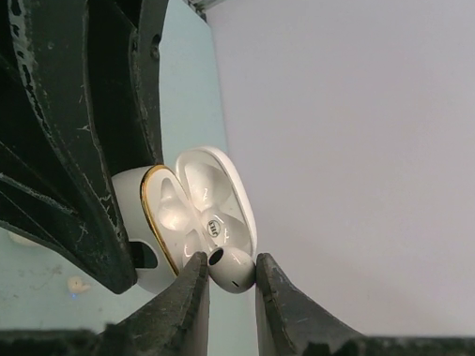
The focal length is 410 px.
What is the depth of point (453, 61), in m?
0.658
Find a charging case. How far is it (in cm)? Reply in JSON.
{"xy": [184, 206], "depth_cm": 14.7}
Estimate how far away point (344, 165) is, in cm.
72.5
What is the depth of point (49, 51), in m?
0.091
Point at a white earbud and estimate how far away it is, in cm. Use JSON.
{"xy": [231, 264], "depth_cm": 13.6}
